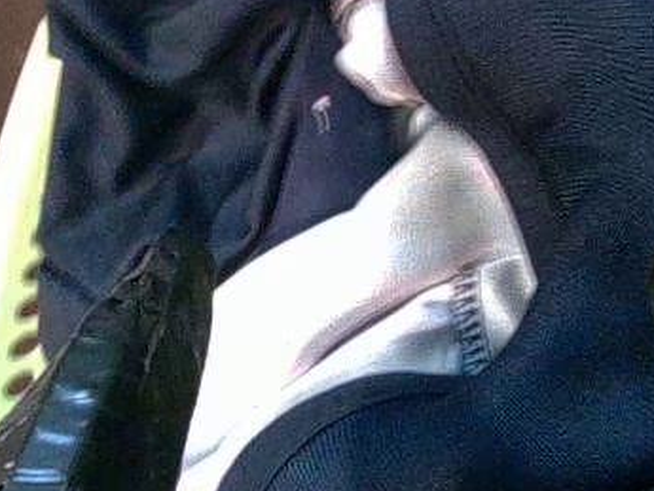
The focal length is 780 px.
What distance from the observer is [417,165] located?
0.520ft

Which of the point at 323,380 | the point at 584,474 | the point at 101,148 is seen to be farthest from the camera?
the point at 101,148

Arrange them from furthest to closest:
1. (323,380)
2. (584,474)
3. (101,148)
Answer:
(101,148), (323,380), (584,474)

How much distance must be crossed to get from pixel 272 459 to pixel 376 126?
0.243ft

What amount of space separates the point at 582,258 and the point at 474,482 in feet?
0.126

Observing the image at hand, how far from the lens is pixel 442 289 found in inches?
6.09

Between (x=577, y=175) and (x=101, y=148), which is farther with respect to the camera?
(x=101, y=148)

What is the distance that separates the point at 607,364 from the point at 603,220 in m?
0.021

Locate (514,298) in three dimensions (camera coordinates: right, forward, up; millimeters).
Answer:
(35, 143, -10)

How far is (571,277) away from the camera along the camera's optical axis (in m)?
0.118

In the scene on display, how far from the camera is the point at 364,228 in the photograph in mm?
165

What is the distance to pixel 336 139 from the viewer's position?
17.8 cm

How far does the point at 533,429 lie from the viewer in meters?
0.117

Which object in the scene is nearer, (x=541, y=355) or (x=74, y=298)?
(x=541, y=355)

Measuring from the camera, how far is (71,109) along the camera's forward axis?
0.216 meters

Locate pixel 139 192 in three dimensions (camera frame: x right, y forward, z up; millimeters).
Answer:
(-54, 223, 16)

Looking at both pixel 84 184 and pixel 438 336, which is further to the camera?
pixel 84 184

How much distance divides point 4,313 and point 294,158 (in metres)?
0.116

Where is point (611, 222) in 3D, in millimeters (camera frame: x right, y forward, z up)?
(42, 113, 3)

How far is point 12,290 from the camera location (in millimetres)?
244

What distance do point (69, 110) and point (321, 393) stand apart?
11.7cm

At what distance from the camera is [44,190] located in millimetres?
232

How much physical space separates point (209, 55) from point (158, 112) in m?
0.025
